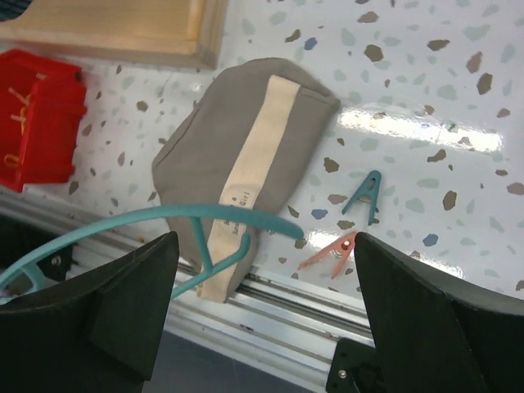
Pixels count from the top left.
With the camera turning rightward, would whatever is at the centre of the current view leave the shot later or earlier than the orange clip near (345, 245)?
Answer: Earlier
Relative to the gripper in the camera image, which side does the teal clip near (368, 190) leave unoccupied, right or left?
Answer: Left
